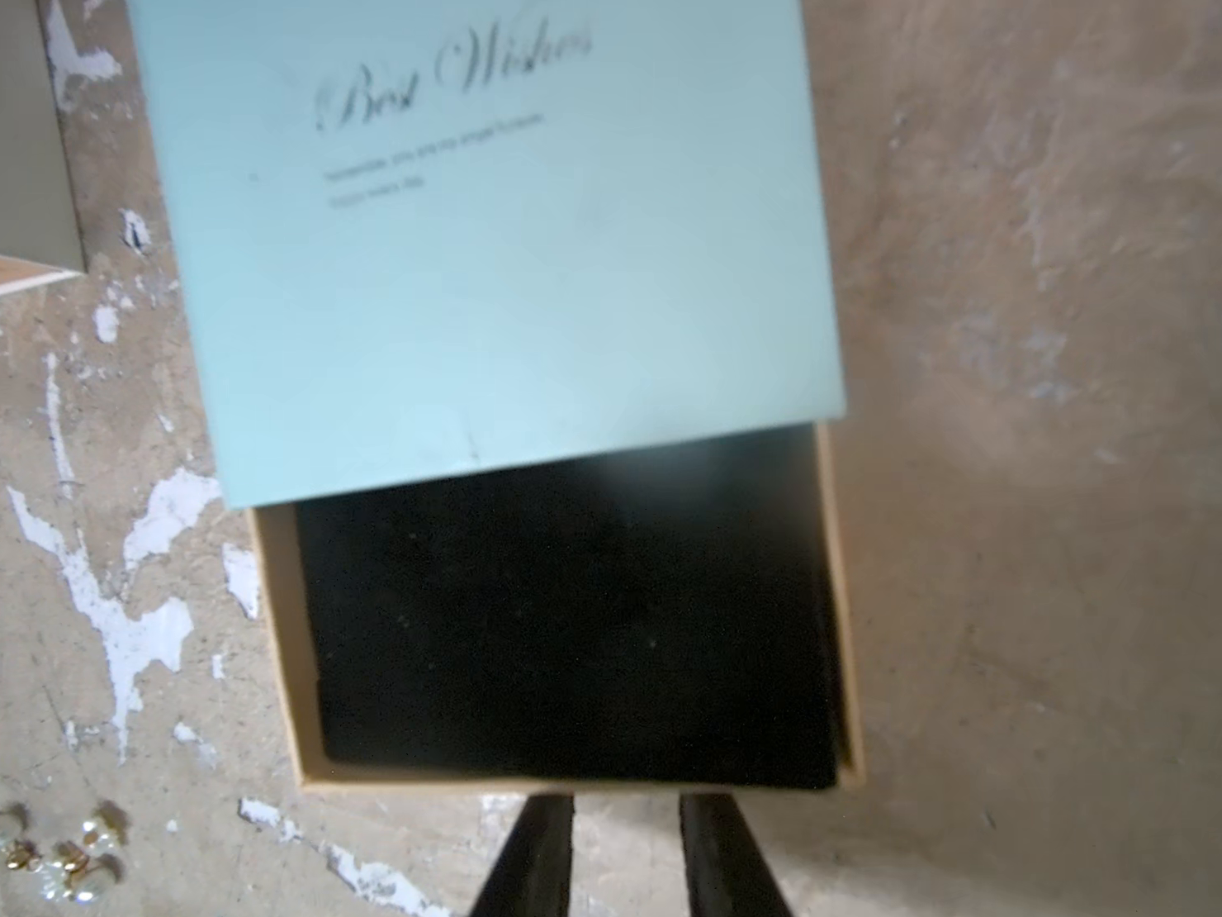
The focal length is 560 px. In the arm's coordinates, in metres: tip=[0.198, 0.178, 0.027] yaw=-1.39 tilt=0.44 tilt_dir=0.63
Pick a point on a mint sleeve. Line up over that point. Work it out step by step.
Mint sleeve: pixel (487, 239)
Spot straight below the gripper: (645, 731)
Offset right in the image ≈ -0.016 m
Offset up in the image ≈ 0.081 m
Image right, in the arm's axes = (cos(yaw), sin(yaw)) = (cos(-1.39), sin(-1.39)) = (0.180, -0.984)
Image up, in the arm's axes = (-sin(yaw), cos(yaw)) = (0.984, 0.180)
Move = offset right · image right + offset up · image up = -0.016 · (0.180, -0.984) + 0.081 · (0.984, 0.180) = (0.077, 0.030) m
New position = tip + move = (0.198, 0.178) + (0.077, 0.030) = (0.275, 0.208) m
Distance to move = √(0.077² + 0.030²) = 0.083 m
Lined up before the move (within 0.02 m)? 0.083 ≥ 0.02, so no
